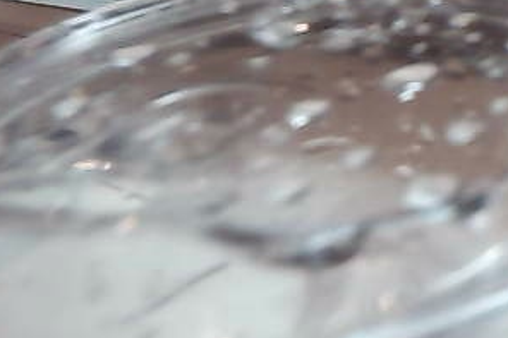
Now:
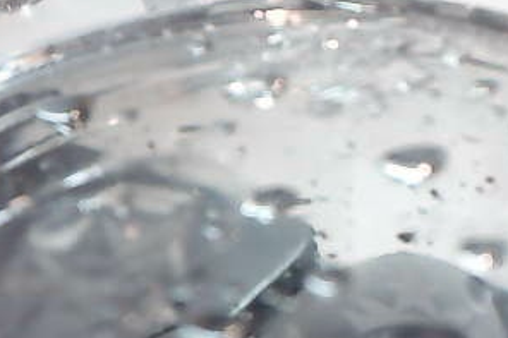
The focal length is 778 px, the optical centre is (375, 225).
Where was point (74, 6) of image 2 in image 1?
out of view
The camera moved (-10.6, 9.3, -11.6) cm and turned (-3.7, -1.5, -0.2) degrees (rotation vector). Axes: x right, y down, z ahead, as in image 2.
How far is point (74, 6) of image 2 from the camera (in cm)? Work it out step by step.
Same point in image 1: out of view, so can't triangulate
Depth by eye ≈ 52.3 cm
